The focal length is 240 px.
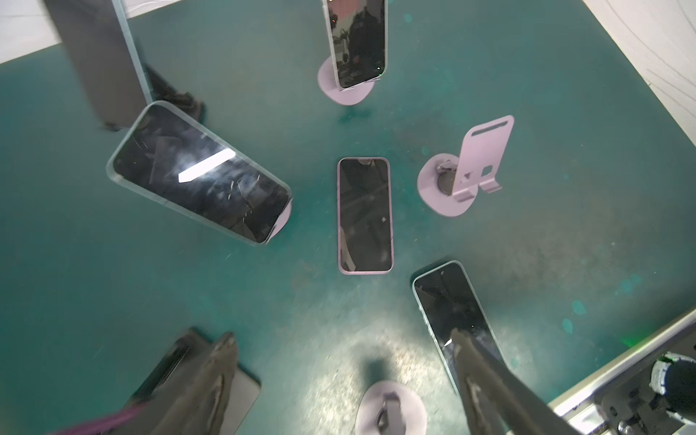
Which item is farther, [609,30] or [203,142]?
[609,30]

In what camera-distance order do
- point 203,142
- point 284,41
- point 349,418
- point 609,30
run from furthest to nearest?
1. point 609,30
2. point 284,41
3. point 349,418
4. point 203,142

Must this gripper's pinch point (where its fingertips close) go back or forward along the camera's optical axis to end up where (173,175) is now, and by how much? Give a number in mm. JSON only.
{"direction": "forward", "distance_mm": 123}

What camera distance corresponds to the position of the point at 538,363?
30.8cm

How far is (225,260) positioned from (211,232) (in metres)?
0.041

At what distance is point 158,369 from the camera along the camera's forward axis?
0.826 feet

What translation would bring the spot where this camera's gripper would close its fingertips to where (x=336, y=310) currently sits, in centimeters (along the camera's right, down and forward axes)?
(-0.9, 7.1, 21.9)

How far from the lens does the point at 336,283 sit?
31.9cm

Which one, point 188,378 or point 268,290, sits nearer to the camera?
point 188,378

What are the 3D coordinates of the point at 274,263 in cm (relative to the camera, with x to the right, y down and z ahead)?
(-9.1, 6.7, 32.1)

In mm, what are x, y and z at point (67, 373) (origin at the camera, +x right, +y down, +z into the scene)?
(-328, 183, 289)

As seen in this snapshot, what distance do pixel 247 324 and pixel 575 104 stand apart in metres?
0.568

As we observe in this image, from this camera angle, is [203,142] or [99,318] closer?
[203,142]

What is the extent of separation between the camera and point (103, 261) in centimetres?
31.5

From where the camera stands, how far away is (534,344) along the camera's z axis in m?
0.312

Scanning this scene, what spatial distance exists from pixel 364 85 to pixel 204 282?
0.344 metres

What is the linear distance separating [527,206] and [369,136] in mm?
243

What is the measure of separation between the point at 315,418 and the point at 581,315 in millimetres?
362

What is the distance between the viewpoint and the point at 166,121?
20.8 centimetres

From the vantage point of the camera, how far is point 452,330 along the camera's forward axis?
30.5cm

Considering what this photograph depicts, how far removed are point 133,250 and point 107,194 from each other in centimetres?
8.4

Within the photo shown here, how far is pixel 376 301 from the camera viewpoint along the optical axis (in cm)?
31.7

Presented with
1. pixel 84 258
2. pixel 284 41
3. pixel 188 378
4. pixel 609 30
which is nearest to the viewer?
pixel 188 378

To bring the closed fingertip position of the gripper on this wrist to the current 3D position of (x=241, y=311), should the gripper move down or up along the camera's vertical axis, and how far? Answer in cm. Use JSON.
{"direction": "down", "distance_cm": 7.0}

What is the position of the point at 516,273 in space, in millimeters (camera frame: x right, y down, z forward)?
(233, 82, 328)

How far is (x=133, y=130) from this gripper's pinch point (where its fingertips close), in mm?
227

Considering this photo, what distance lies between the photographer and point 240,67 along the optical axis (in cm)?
37.5
